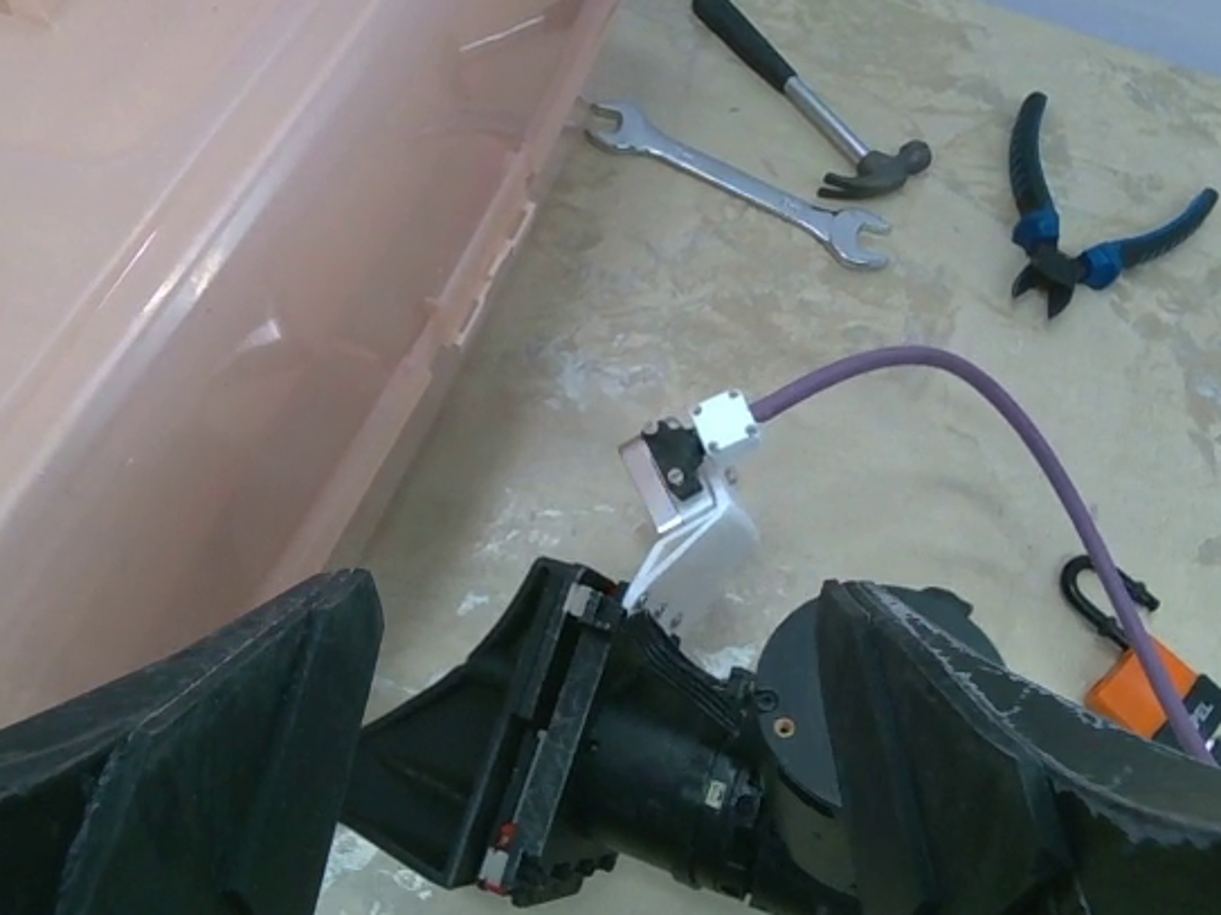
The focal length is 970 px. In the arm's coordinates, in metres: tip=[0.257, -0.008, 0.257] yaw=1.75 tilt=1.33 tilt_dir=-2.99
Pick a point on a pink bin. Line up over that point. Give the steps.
Pink bin: pixel (14, 295)
Going straight down, the gripper lands at: (546, 803)
Gap right in the image ≈ -0.119 m
Gap up in the image ≈ 0.068 m
Image right, in the arm's axes = (cos(yaw), sin(yaw)) = (cos(1.75), sin(1.75)) = (-0.178, 0.984)
Image up, in the arm's axes = (-sin(yaw), cos(yaw)) = (-0.984, -0.178)
Move = gap right · image right + gap up · image up = -0.119 · (-0.178, 0.984) + 0.068 · (-0.984, -0.178) = (-0.046, -0.129) m
Goal = tip + move = (0.257, -0.008) + (-0.046, -0.129) = (0.211, -0.137) m
Distance to move = √((-0.046)² + (-0.129)²) = 0.137 m
Lined up before moving (within 0.02 m)? 0.137 ≥ 0.02, so no
